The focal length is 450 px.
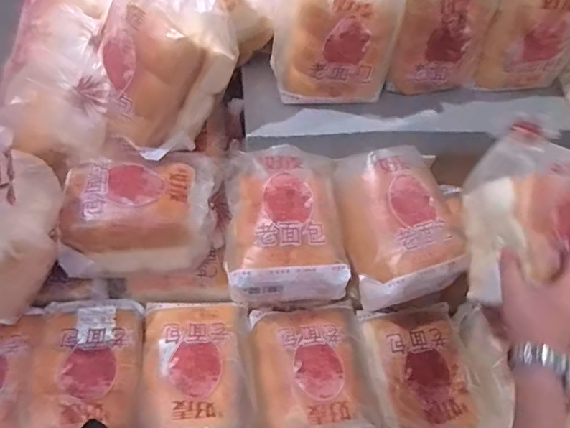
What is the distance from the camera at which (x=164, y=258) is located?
24.12 inches

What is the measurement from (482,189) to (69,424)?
22.91 inches

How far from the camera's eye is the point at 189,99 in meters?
0.591

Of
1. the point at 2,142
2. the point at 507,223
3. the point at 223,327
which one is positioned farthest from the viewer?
the point at 223,327

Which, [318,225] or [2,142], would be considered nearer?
[2,142]

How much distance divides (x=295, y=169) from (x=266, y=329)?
0.734 ft

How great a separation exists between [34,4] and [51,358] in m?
0.556

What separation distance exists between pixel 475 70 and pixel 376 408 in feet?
1.699

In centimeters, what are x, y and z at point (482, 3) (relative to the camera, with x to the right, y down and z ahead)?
(25.9, -27.7, 60.4)

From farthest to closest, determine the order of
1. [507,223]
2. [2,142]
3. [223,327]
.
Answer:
[223,327] > [507,223] > [2,142]

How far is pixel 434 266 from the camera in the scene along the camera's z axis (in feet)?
1.916

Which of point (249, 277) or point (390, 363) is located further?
point (390, 363)

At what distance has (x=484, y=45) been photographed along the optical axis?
662mm

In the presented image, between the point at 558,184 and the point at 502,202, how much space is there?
0.207 ft

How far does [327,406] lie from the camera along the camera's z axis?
21.65 inches

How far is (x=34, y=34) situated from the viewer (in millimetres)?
661

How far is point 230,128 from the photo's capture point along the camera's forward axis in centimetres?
66.9

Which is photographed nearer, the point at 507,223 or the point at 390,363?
the point at 507,223

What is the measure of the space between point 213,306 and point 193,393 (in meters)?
0.127

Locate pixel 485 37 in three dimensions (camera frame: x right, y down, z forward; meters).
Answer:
(0.284, -0.249, 0.648)

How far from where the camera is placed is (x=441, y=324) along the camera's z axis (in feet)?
2.115

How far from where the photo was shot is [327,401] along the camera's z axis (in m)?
0.555

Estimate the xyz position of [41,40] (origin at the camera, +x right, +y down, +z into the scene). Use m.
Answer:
(-0.350, -0.249, 0.660)
